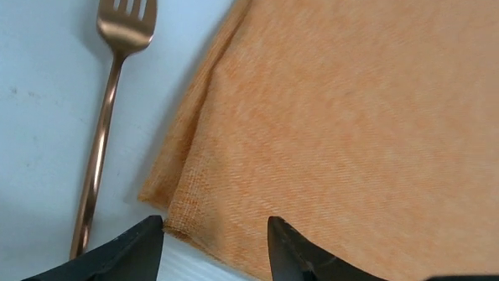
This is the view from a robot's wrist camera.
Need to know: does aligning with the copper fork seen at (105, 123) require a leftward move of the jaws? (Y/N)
Y

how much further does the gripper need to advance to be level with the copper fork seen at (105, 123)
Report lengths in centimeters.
Measured along the approach axis, the fingertips are short of the copper fork seen at (105, 123) by 5 centimeters.

